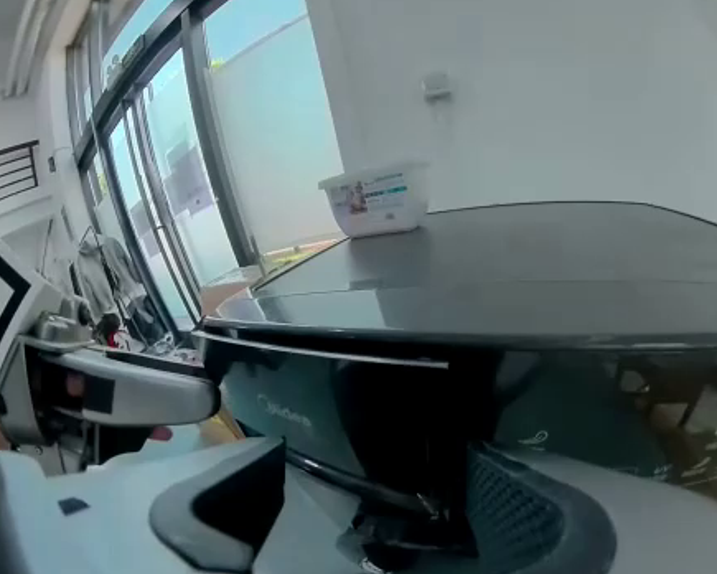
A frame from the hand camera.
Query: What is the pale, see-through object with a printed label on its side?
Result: It is a plastic tub.
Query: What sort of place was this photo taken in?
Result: An indoor room with tall windows
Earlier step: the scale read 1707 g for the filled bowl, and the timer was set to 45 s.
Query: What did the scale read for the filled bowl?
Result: The scale read 1707 g for the filled bowl.
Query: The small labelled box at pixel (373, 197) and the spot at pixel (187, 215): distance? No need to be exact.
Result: Estimated: 192 cm.
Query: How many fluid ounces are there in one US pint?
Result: 16 fluid ounces
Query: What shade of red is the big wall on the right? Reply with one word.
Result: White
